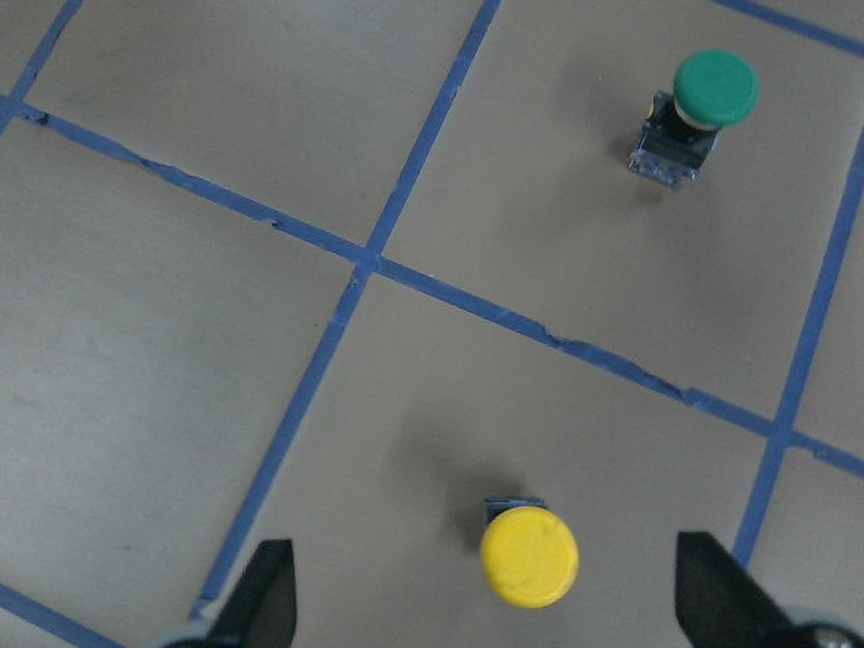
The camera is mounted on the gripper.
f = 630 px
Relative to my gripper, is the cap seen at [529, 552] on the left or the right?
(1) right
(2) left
(1) right
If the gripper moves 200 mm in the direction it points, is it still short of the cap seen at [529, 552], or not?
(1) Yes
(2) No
(2) No
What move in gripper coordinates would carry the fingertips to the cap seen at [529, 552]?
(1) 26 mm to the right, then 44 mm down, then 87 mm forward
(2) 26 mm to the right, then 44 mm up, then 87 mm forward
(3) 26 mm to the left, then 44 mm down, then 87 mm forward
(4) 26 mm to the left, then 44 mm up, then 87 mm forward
(1) 26 mm to the right, then 44 mm down, then 87 mm forward
